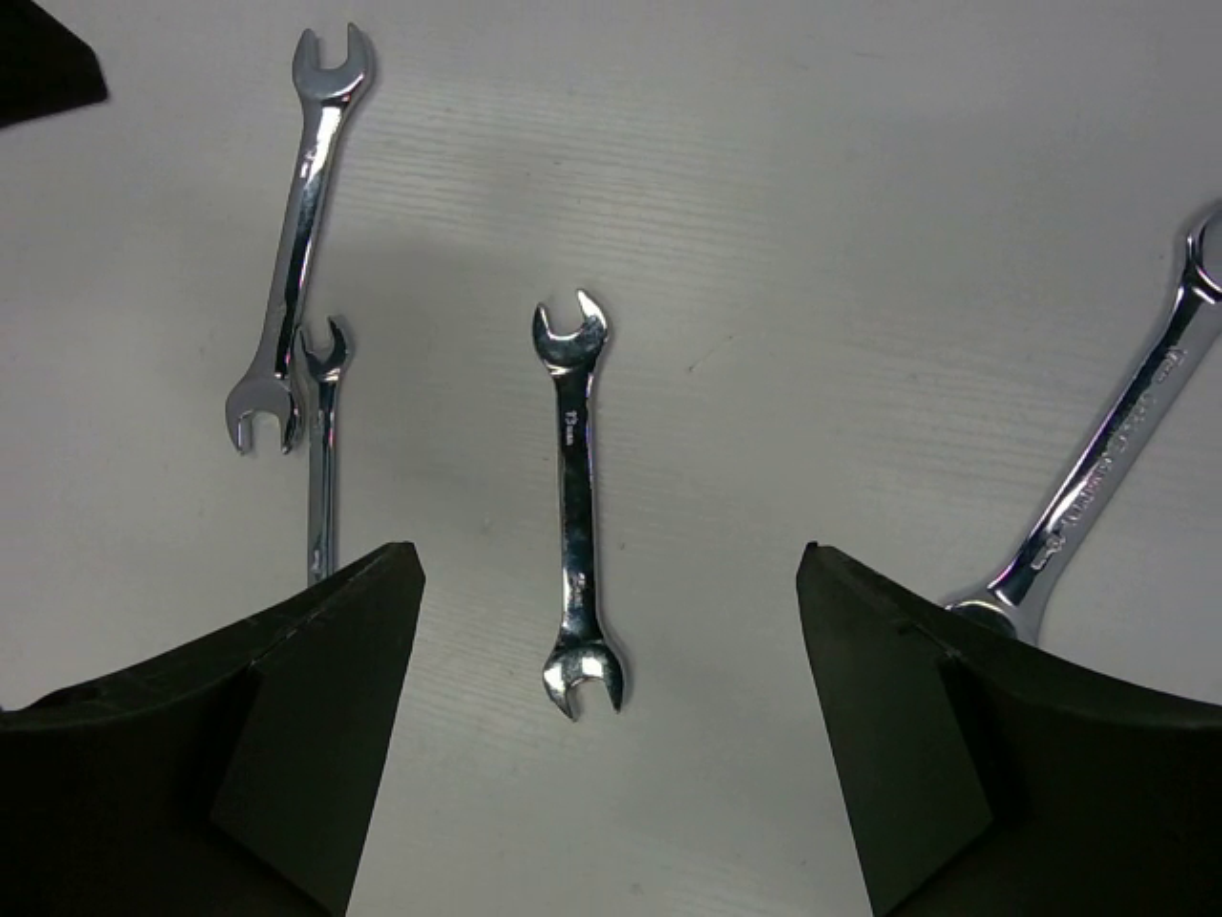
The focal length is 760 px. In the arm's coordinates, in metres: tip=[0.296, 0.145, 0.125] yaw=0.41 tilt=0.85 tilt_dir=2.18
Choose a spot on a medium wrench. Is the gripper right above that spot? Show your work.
Medium wrench: at (575, 505)
Where the gripper would land: (683, 503)
Error right in the image ~ -0.039 m
Error up in the image ~ -0.002 m
Image right, in the arm's axes = (cos(yaw), sin(yaw)) = (cos(0.41), sin(0.41)) = (0.917, 0.399)
Image up, in the arm's axes = (-sin(yaw), cos(yaw)) = (-0.399, 0.917)
Move = error right * image right + error up * image up = -0.039 * (0.917, 0.399) + (-0.002) * (-0.399, 0.917) = (-0.035, -0.017) m
Target = tip + move = (0.296, 0.145) + (-0.035, -0.017) = (0.261, 0.128) m
Distance to move = sqrt((-0.035)**2 + (-0.017)**2) = 0.039 m
Lined up (within 0.02 m)? 0.039 >= 0.02, so no
